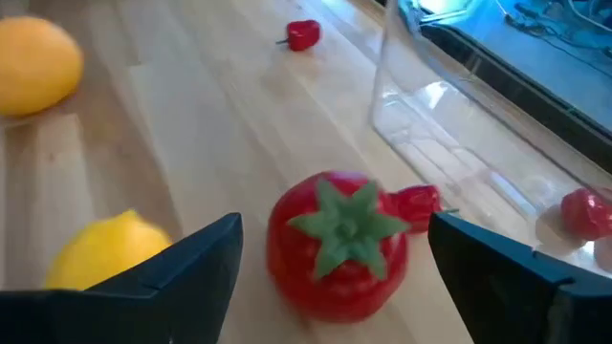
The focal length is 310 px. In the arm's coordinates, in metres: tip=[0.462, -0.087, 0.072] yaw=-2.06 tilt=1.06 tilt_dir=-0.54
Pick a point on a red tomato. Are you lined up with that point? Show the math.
Red tomato: at (340, 297)
Spot straight below the gripper: (334, 251)
Gap right in the picture ≈ 0.004 m
Gap up in the picture ≈ -0.014 m
Picture right, in the arm's axes = (cos(yaw), sin(yaw)) = (cos(-2.06), sin(-2.06)) = (-0.470, -0.883)
Picture up, in the arm's axes = (-sin(yaw), cos(yaw)) = (0.883, -0.470)
Move = gap right × picture right + gap up × picture up = 0.004 × (-0.470, -0.883) + (-0.014) × (0.883, -0.470) = (-0.014, 0.003) m
New position = tip + move = (0.462, -0.087) + (-0.014, 0.003) = (0.448, -0.084) m
Distance to move = √((-0.014)² + 0.003²) = 0.014 m
Lined up (within 0.02 m)? 0.014 < 0.02, so yes
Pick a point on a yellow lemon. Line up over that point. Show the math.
Yellow lemon: at (118, 242)
Spot straight below the gripper: (334, 251)
Gap right in the picture ≈ -0.093 m
Gap up in the picture ≈ 0.008 m
Picture right, in the arm's axes = (cos(yaw), sin(yaw)) = (cos(-2.06), sin(-2.06)) = (-0.470, -0.883)
Picture up, in the arm's axes = (-sin(yaw), cos(yaw)) = (0.883, -0.470)
Move = gap right × picture right + gap up × picture up = -0.093 × (-0.470, -0.883) + 0.008 × (0.883, -0.470) = (0.051, 0.078) m
New position = tip + move = (0.462, -0.087) + (0.051, 0.078) = (0.513, -0.009) m
Distance to move = √(0.051² + 0.078²) = 0.093 m
Lined up already (within 0.02 m)? 0.093 ≥ 0.02, so no
